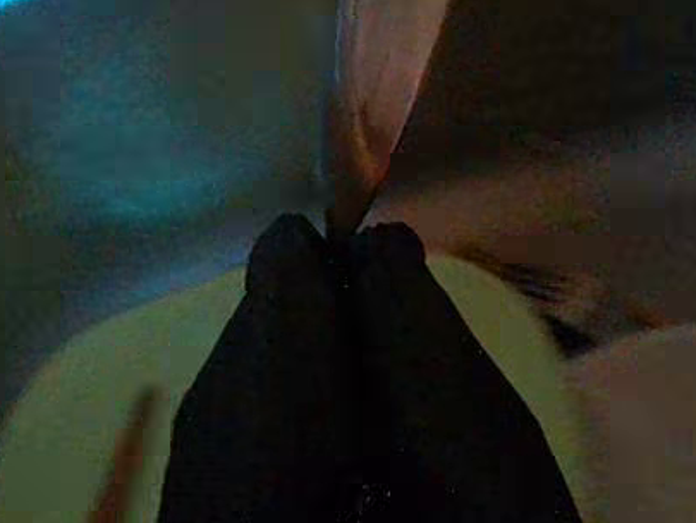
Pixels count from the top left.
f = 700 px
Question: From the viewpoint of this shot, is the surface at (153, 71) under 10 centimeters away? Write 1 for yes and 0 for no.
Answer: 0

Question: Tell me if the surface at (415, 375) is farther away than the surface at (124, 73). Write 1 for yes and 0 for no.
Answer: 0

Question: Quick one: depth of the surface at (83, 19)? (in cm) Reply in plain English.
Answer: By my estimate, the surface at (83, 19) is 22.8 centimeters from the camera.

